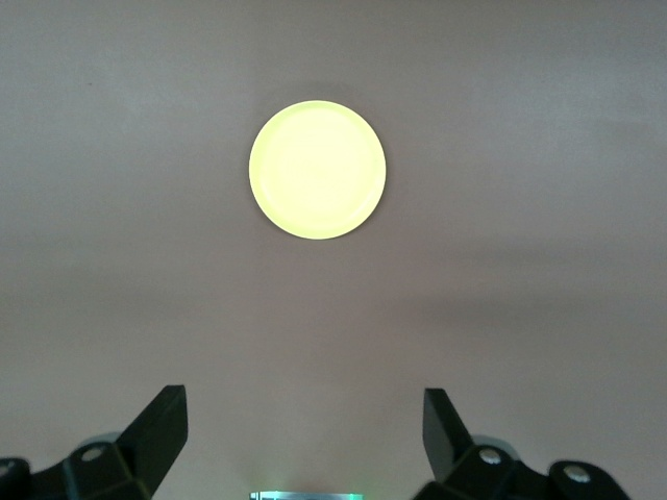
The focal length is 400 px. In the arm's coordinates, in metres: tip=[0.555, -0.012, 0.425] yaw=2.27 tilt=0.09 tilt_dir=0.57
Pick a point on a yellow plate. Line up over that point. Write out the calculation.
Yellow plate: at (318, 167)
Where the gripper would land: (328, 233)
Gap right in the image ≈ -0.014 m
Gap up in the image ≈ 0.091 m
Image right, in the arm's axes = (cos(yaw), sin(yaw)) = (cos(2.27), sin(2.27)) = (-0.644, 0.765)
Image up, in the arm's axes = (-sin(yaw), cos(yaw)) = (-0.765, -0.644)
Move = gap right × image right + gap up × image up = -0.014 × (-0.644, 0.765) + 0.091 × (-0.765, -0.644) = (-0.061, -0.069) m
New position = tip + move = (0.555, -0.012) + (-0.061, -0.069) = (0.494, -0.081) m
Length of the move = √((-0.061)² + (-0.069)²) = 0.092 m
Lined up to begin with (within 0.02 m)? 0.092 ≥ 0.02, so no
